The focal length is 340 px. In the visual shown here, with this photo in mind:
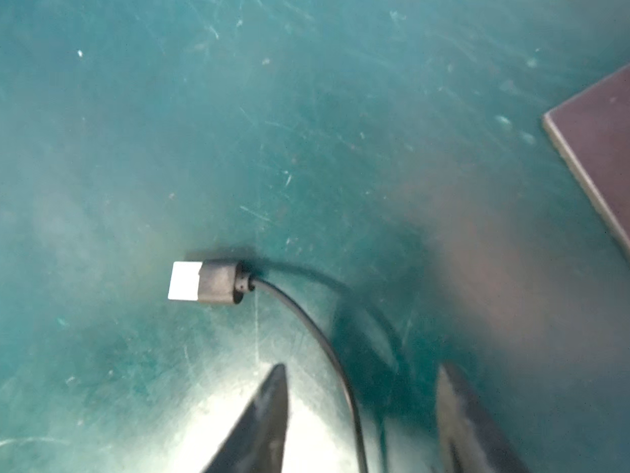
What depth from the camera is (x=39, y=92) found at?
16.1 cm

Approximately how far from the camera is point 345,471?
0.115 metres

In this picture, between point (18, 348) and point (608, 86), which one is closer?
point (608, 86)

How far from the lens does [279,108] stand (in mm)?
127

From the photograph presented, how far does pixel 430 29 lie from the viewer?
11.2cm

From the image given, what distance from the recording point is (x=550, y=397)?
9.9cm

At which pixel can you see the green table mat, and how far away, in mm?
(80,120), 153 mm

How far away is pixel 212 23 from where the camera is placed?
5.41 inches

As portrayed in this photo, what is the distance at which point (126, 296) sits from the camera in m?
0.142

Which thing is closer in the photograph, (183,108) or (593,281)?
(593,281)

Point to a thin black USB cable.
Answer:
(217,283)

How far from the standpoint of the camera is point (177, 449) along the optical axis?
133 mm

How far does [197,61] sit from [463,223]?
0.392ft

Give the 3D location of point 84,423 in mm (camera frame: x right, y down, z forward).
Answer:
(-82, 62, 144)

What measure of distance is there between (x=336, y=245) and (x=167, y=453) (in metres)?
0.089

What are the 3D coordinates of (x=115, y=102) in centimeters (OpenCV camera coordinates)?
(-8.3, -5.4, 14.9)

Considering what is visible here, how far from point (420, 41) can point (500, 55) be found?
2.8 cm

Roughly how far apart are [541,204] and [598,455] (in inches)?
2.68

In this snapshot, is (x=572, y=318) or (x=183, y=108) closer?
(x=572, y=318)
